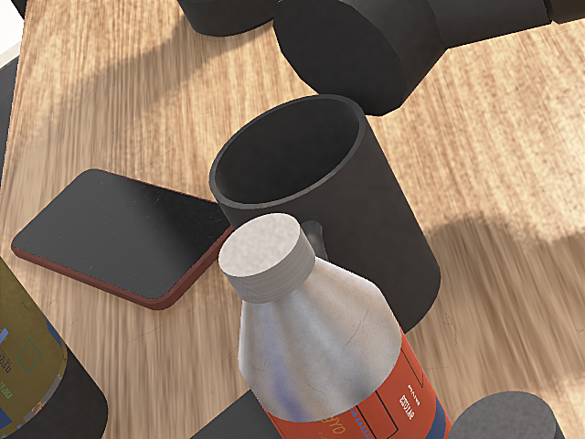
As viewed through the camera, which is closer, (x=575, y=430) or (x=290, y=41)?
(x=575, y=430)

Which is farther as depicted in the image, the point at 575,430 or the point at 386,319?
the point at 575,430

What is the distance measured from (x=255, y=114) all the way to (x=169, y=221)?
100 mm

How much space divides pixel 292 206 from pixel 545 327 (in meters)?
0.120

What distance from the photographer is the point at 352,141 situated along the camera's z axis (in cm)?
61.2

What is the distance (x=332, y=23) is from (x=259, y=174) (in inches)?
3.31

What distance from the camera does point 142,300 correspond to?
69.7 cm

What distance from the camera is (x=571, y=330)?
22.23 inches

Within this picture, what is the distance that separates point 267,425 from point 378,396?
13.4 cm

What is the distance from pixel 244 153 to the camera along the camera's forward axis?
2.011 ft

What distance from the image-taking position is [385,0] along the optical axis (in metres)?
0.566

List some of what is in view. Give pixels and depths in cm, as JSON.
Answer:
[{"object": "mug", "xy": [336, 207], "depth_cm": 56.1}, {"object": "phone", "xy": [126, 237], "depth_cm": 74.5}]

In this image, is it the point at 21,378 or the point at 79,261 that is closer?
the point at 21,378

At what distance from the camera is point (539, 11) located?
1.888ft

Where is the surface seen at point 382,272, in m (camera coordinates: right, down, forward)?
(0.039, 0.023, 0.586)

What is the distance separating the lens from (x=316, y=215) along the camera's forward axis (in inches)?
22.03

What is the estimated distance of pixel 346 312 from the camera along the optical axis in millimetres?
455

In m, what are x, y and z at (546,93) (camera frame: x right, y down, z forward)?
(0.131, -0.065, 0.696)
